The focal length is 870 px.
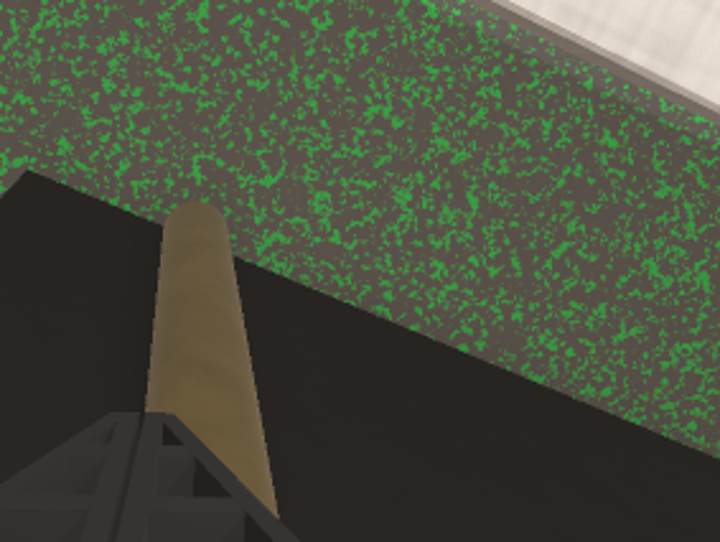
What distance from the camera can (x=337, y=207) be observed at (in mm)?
1227

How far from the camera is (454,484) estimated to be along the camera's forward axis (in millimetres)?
835

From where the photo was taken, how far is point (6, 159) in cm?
111.6

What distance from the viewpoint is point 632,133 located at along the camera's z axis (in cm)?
127.8

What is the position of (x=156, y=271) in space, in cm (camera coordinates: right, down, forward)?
(-23.8, -0.1, 99.0)

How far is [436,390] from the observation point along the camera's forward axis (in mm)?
1083

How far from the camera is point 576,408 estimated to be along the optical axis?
1.336 m

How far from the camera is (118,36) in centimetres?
109.7

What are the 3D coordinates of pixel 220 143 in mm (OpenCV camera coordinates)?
(-193, -175, 1167)

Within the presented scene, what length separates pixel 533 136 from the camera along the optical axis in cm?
125.1

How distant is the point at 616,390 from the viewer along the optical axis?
1.401 meters
